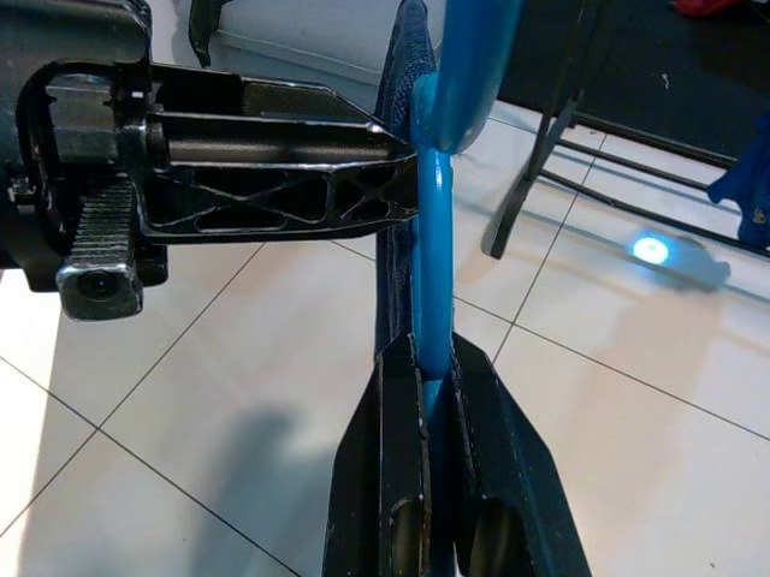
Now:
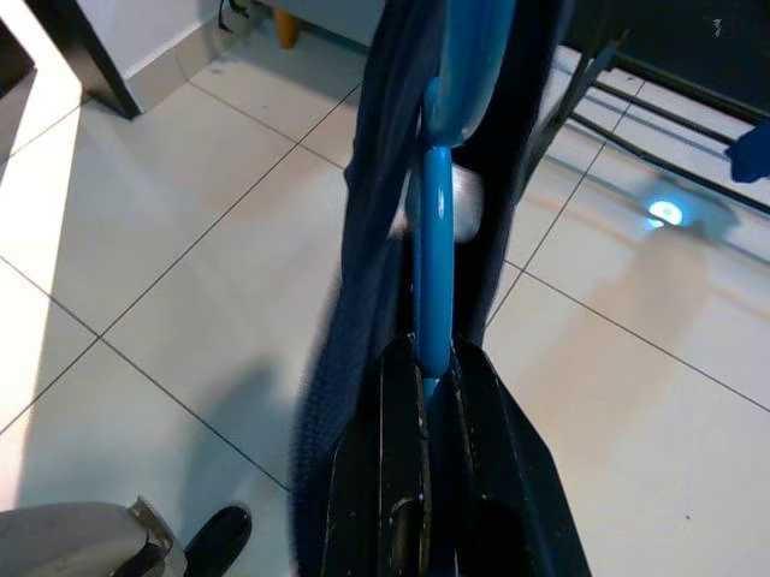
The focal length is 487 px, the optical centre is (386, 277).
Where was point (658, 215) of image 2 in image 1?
[641, 259]
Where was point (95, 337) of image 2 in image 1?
[94, 428]
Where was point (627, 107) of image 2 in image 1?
[593, 161]
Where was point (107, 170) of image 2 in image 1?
hidden
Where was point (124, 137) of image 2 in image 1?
hidden
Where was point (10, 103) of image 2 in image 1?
hidden
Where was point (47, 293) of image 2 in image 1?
[45, 389]
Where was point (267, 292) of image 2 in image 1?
[264, 368]
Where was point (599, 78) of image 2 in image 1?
[563, 136]
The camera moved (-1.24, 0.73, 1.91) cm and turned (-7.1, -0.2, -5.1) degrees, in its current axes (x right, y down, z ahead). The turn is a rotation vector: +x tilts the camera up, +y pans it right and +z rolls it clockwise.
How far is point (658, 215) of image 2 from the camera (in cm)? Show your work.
Same point in image 1: (641, 259)
Lens distortion: small
With the camera's turn undone = (641, 259) rotated by (7.1, 0.2, 5.1) degrees = (649, 221)
Parallax in x = 649 - 658 = -9 px, too small to triangulate
Estimated depth ≈ 91.7 cm
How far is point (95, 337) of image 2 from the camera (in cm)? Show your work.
Same point in image 1: (94, 428)
Lens distortion: small
With the camera's turn undone = (94, 428) rotated by (7.1, 0.2, 5.1) degrees = (95, 338)
Parallax in y = 338 - 337 = 1 px, too small to triangulate
Estimated depth ≈ 84.0 cm
